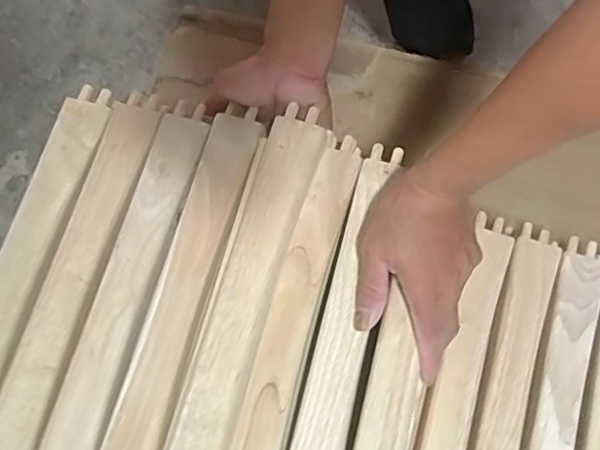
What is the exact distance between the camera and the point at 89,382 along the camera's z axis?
478mm

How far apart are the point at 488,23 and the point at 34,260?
32.70 inches

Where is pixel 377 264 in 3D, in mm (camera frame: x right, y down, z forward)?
(64, 33, 470)

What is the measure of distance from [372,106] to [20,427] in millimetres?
608

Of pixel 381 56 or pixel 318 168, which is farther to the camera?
pixel 381 56

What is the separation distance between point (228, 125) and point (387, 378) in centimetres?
27.8

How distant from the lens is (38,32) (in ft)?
3.44

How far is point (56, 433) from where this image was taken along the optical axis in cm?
46.7

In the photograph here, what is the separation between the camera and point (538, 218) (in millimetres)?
798

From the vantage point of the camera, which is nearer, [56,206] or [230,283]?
[230,283]

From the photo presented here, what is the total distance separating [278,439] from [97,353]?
6.64 inches

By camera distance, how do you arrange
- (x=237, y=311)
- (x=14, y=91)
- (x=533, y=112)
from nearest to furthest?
(x=533, y=112) → (x=237, y=311) → (x=14, y=91)

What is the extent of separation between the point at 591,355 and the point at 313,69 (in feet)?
1.26

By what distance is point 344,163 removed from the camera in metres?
0.53

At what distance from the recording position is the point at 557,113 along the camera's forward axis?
34.6 cm

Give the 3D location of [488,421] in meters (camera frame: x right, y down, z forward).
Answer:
(0.179, 0.186, 0.529)

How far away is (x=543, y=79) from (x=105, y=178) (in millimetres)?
388

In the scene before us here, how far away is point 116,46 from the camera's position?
1.02 meters

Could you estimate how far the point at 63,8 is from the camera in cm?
106.3

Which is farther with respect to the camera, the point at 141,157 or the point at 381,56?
the point at 381,56

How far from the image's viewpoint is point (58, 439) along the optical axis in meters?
0.47

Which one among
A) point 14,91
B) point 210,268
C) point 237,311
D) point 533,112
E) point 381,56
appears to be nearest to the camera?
point 533,112

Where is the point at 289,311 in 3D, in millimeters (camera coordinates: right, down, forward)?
(-8, 74, 488)
